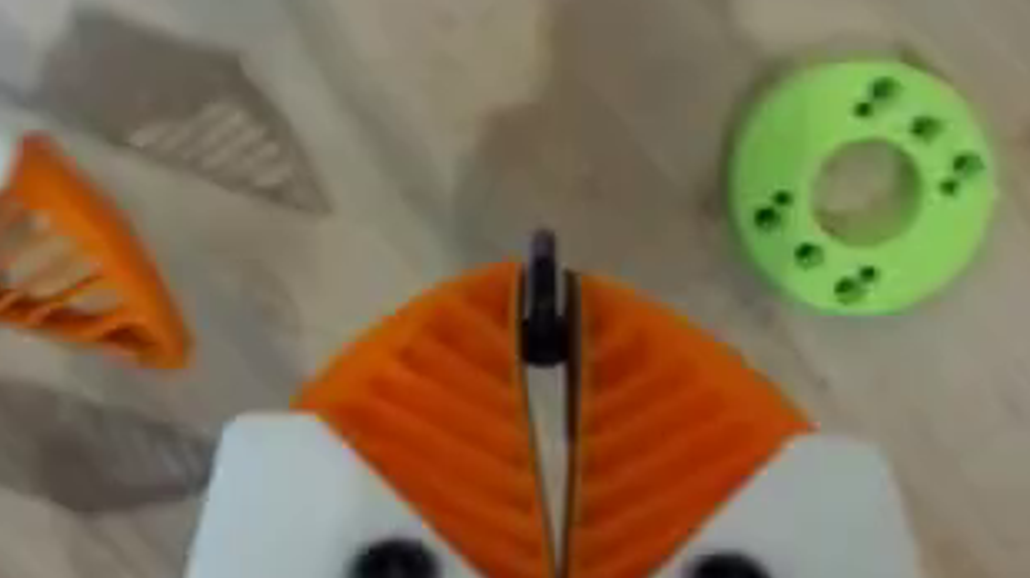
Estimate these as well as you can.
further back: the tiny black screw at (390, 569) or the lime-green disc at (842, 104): lime-green disc
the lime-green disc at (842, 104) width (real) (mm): 90
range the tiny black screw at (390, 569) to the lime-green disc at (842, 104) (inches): 11.7
